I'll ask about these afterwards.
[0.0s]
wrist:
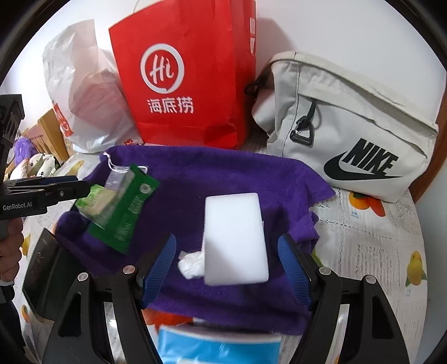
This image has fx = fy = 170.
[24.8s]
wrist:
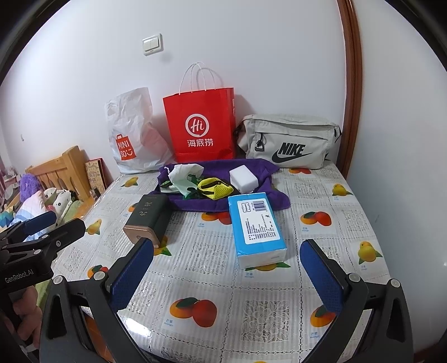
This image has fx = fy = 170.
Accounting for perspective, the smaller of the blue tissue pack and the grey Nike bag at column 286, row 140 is the blue tissue pack.
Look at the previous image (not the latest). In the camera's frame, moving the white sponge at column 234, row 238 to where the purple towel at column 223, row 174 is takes 11mm to the left, 63mm up and 117mm forward.
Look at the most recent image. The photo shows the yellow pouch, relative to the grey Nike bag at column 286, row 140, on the left.
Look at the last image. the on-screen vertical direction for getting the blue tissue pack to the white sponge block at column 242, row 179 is up
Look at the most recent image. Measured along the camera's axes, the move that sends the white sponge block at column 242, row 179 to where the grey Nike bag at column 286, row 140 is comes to 157mm to the right, 138mm up and 83mm forward.
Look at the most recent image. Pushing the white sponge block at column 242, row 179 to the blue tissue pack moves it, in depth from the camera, closer
